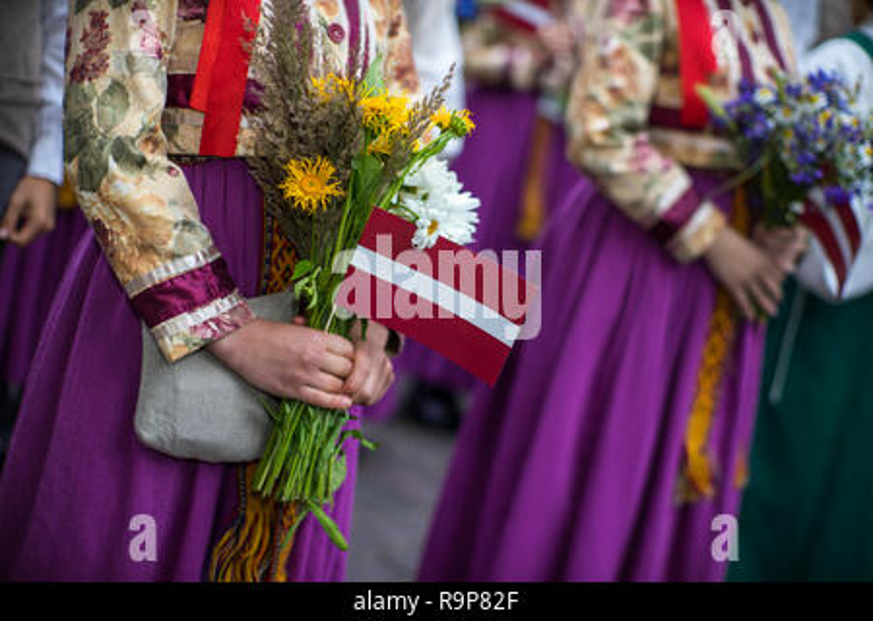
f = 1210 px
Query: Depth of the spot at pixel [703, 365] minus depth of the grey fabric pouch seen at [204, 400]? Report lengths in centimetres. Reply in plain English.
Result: Relative to the grey fabric pouch seen at [204, 400], the spot at pixel [703, 365] is further back by 77 cm.
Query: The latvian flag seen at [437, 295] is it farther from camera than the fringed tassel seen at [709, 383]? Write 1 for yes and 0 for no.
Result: 0
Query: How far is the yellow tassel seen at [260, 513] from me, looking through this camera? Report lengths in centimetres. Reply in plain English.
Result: The yellow tassel seen at [260, 513] lies at roughly 140 cm from the camera.
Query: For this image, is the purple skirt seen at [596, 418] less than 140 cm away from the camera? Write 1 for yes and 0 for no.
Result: 0
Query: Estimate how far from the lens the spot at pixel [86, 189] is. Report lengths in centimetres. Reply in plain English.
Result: The distance between the lens and the spot at pixel [86, 189] is 131 cm.
